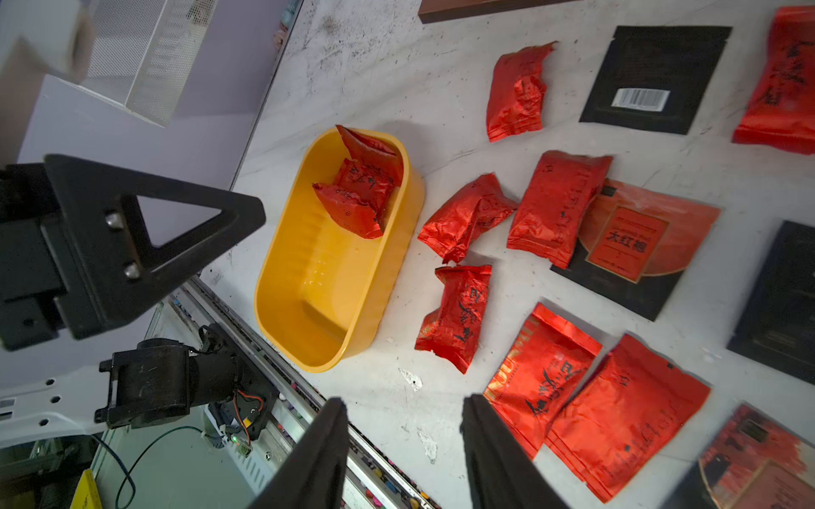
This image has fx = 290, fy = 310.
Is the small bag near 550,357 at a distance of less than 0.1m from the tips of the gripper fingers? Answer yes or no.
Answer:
no
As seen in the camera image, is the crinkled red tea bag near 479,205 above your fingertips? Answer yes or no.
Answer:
Yes.
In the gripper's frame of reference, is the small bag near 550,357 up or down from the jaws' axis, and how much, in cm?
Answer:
Move 8.9cm down.
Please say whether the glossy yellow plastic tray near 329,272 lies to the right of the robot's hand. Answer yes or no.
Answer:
no
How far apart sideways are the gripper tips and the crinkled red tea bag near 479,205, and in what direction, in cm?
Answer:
I'd say 7.0cm right.
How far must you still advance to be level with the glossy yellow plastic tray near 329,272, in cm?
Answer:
It's 26.9cm.
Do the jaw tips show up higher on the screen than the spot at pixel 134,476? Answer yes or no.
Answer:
Yes.
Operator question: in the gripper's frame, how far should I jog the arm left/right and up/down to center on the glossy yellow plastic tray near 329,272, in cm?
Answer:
The gripper should go 10.2cm left and 11.2cm down.
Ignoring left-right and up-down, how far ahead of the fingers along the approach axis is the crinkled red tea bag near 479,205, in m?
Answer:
Roughly 0.193m ahead of the tips.
